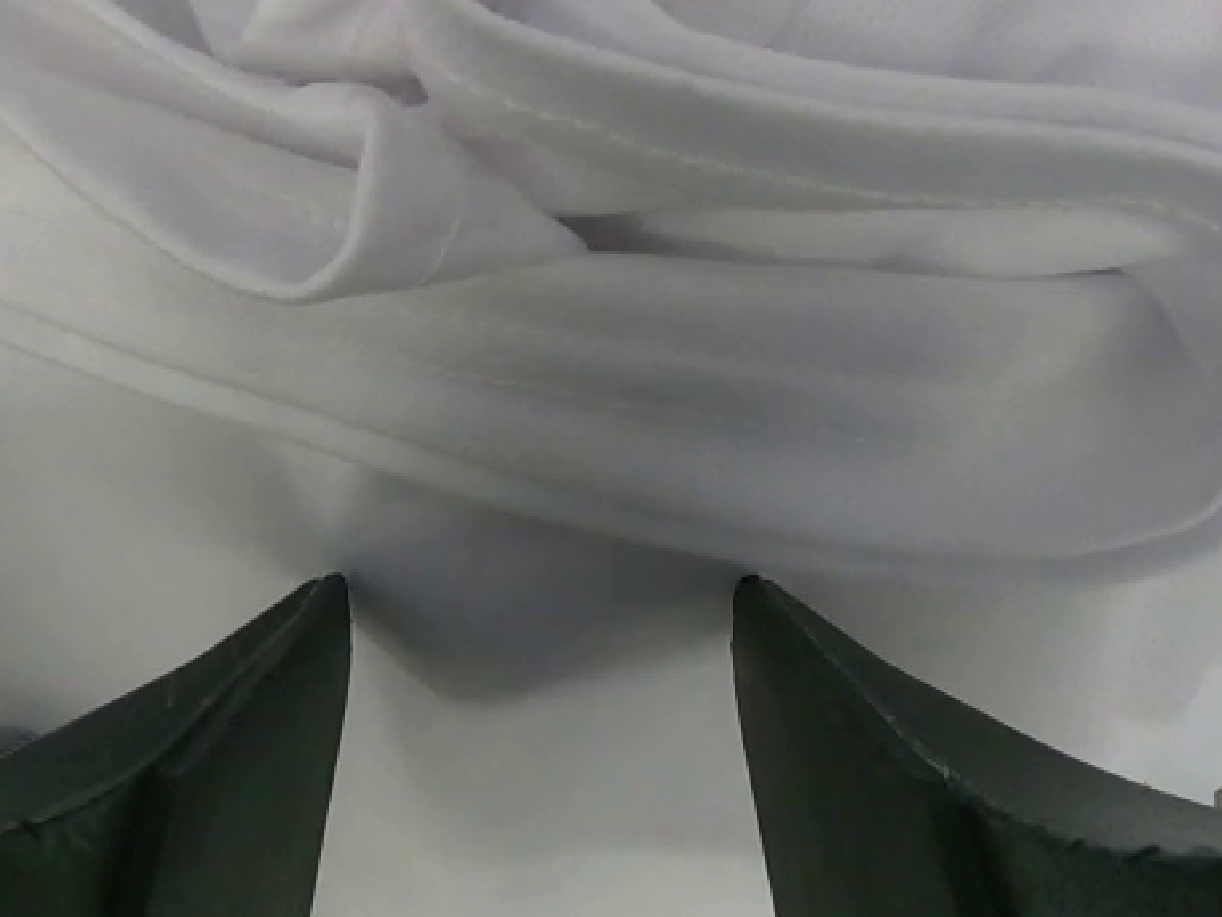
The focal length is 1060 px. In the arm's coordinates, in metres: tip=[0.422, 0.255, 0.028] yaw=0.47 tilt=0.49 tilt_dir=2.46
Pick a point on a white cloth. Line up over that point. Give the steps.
White cloth: pixel (958, 140)
Spot straight below the gripper: (550, 577)
Error right in the picture ~ 0.046 m
Error up in the picture ~ 0.065 m
Picture right, in the arm's axes = (cos(yaw), sin(yaw)) = (cos(0.47), sin(0.47)) = (0.892, 0.453)
Picture up, in the arm's axes = (-sin(yaw), cos(yaw)) = (-0.453, 0.892)
Move = error right * picture right + error up * picture up = 0.046 * (0.892, 0.453) + 0.065 * (-0.453, 0.892) = (0.012, 0.079) m
Goal = tip + move = (0.422, 0.255) + (0.012, 0.079) = (0.434, 0.334) m
Length of the move = sqrt(0.012**2 + 0.079**2) = 0.080 m
Already lined up (within 0.02 m)? 0.080 >= 0.02, so no
